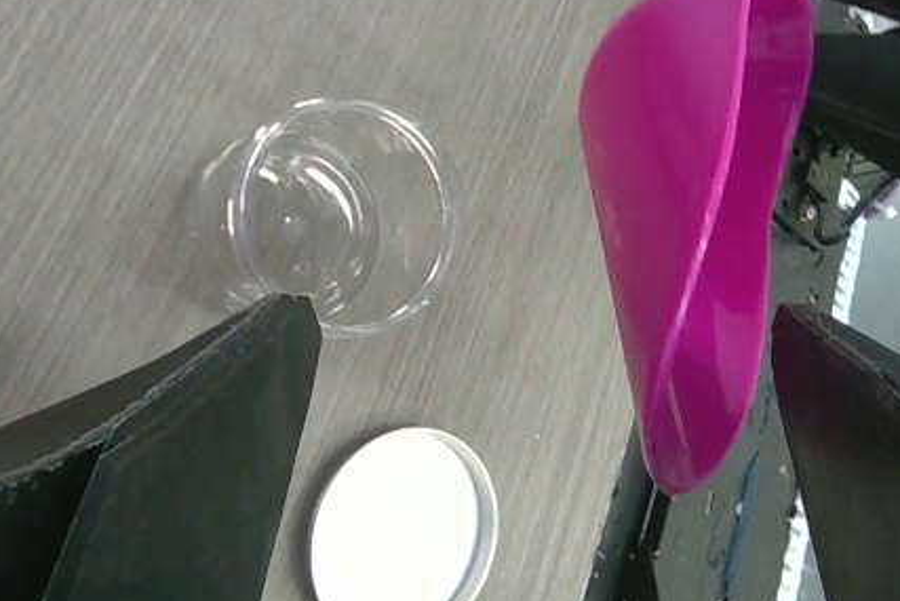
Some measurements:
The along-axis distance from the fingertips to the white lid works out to 3.7 cm.
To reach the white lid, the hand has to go left.
